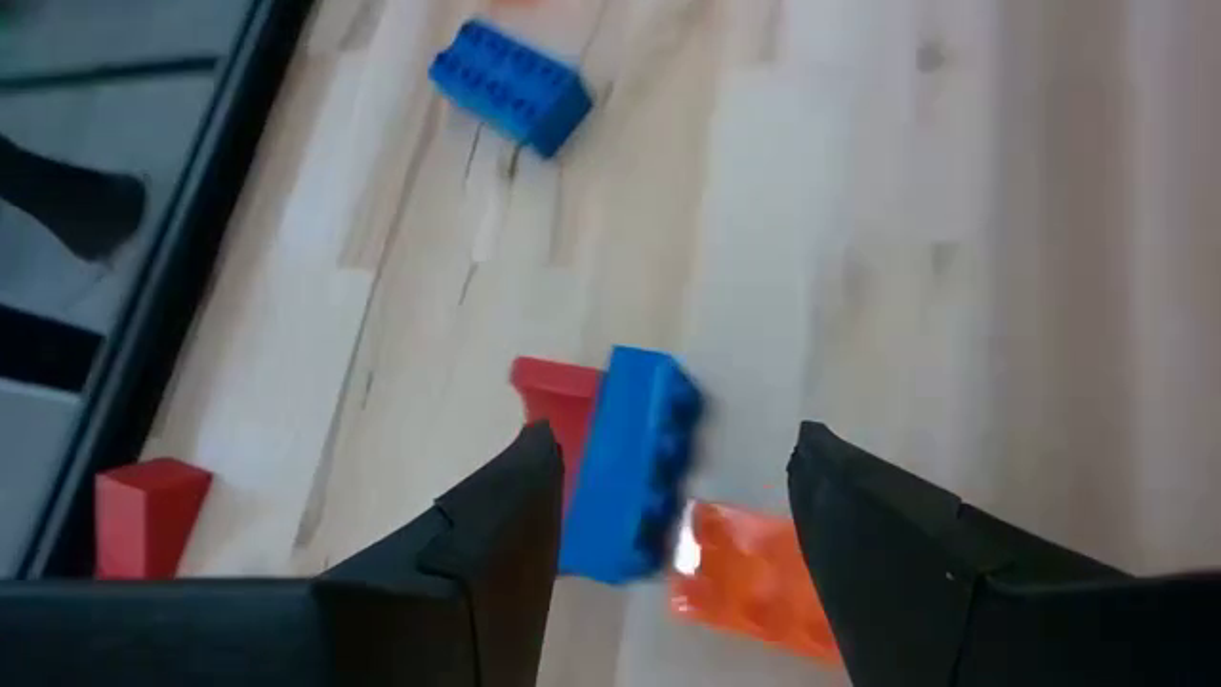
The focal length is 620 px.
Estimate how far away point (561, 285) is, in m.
0.23
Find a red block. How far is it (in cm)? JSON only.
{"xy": [149, 493], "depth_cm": 23.4}
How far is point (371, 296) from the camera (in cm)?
25.6
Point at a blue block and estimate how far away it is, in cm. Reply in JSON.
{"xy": [498, 77], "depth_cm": 24.4}
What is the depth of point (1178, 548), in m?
0.15
